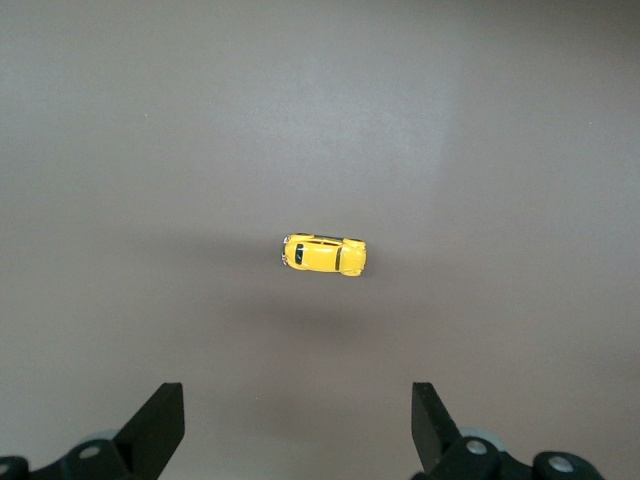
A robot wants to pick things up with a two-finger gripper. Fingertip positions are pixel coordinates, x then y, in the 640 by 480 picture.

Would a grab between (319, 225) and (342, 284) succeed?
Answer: Yes

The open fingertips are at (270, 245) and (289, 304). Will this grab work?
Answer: No

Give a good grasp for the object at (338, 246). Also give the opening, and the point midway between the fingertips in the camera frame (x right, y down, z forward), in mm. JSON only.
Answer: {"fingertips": [[321, 275], [326, 229]], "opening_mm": 62, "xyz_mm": [1, 11, 510]}

